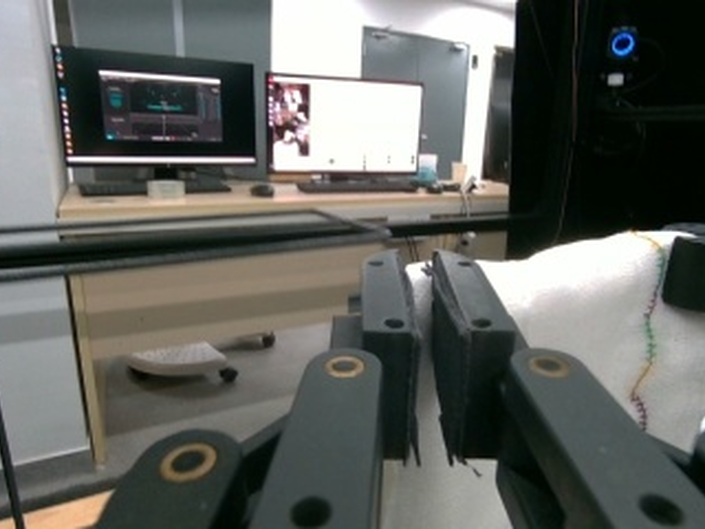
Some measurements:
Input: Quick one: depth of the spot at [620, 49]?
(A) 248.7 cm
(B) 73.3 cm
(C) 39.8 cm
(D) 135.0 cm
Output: (D)
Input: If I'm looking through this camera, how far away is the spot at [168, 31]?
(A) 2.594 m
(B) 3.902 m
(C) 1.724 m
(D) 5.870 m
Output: (C)
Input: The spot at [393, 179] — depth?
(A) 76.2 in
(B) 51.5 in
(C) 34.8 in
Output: (A)
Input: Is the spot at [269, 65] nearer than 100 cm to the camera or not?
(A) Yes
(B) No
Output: (B)
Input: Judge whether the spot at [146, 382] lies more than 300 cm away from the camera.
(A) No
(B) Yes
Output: (A)
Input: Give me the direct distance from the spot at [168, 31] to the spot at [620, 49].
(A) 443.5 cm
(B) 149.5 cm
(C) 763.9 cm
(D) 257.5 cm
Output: (B)
